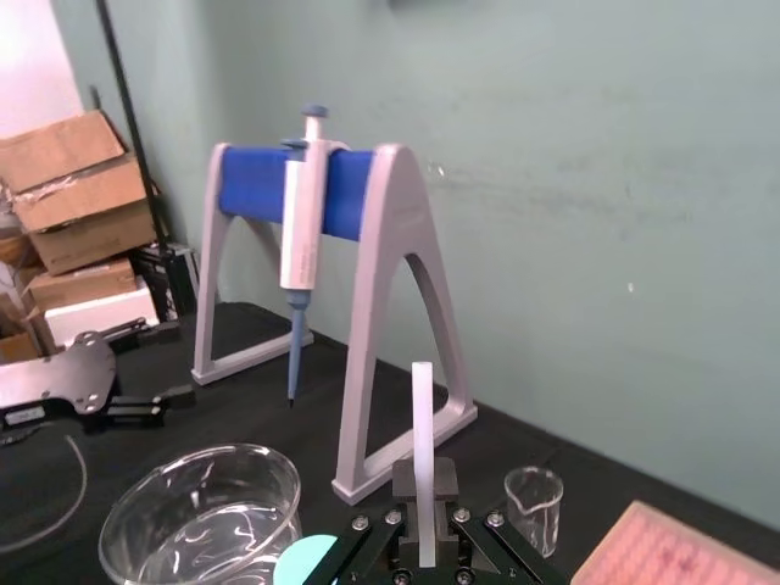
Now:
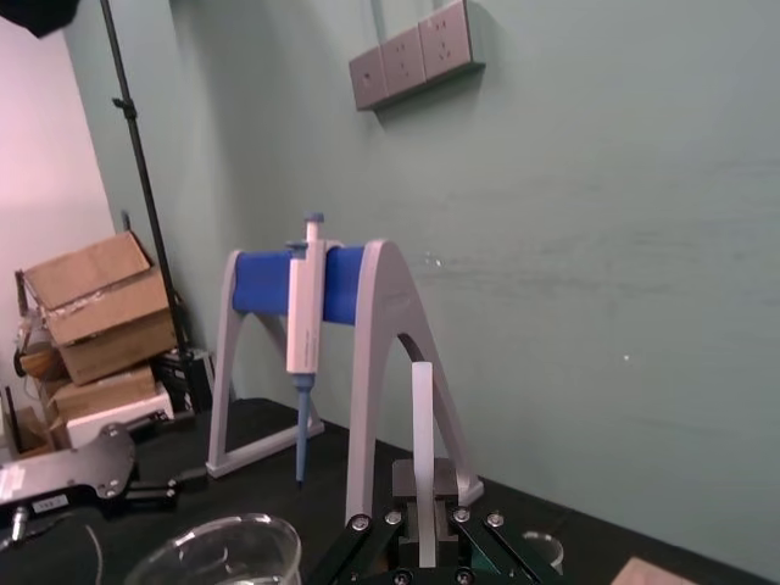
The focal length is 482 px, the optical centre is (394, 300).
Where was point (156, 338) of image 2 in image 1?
[134, 230]
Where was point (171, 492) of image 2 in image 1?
[156, 410]
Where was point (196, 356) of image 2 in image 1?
[177, 252]
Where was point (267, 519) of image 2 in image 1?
[265, 451]
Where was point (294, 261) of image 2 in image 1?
[291, 163]
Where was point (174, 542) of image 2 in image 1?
[162, 470]
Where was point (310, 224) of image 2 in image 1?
[310, 120]
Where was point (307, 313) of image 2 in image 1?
[305, 225]
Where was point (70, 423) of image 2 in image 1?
[47, 313]
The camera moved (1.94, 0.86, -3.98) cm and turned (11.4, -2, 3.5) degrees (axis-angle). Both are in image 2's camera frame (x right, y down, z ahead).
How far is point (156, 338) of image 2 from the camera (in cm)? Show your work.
Match in image 1: (134, 230)
Lens distortion: small
Corrected for the turn = (134, 230) rotated by (-11.4, 2, -3.5) degrees = (156, 342)
Parallax in y = 342 − 338 = 4 px, too small to triangulate
Estimated depth ≈ 173.7 cm
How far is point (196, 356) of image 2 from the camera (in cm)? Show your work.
Match in image 1: (177, 252)
Lens distortion: small
Corrected for the turn = (177, 252) rotated by (-11.4, 2, -3.5) degrees = (197, 361)
Parallax in y = 361 − 356 = 5 px, too small to triangulate
Estimated depth ≈ 164.3 cm
